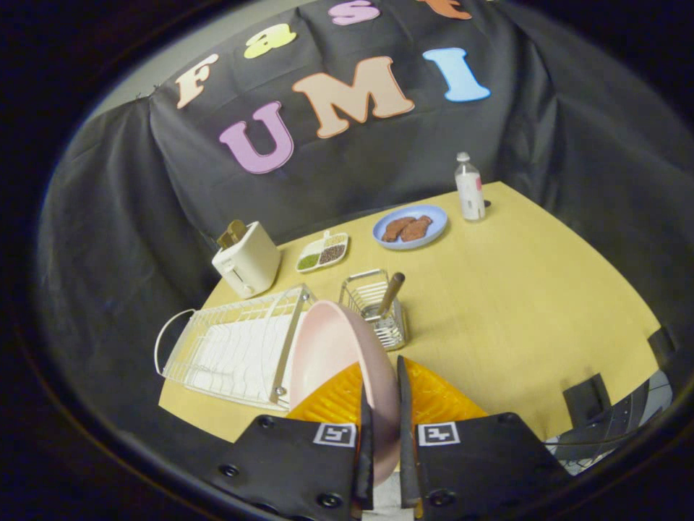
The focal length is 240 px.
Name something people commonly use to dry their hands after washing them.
A towel
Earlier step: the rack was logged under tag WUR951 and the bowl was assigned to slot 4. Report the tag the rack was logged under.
WUR951
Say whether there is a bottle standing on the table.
Yes, a clear bottle is standing near the back of the table.
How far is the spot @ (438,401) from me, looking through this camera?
Roughly 8.2 cm
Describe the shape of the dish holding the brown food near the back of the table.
It is round and shallow.
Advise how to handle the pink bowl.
Grip it firmly by the rim and keep it clear of the rack's wires as you move it.
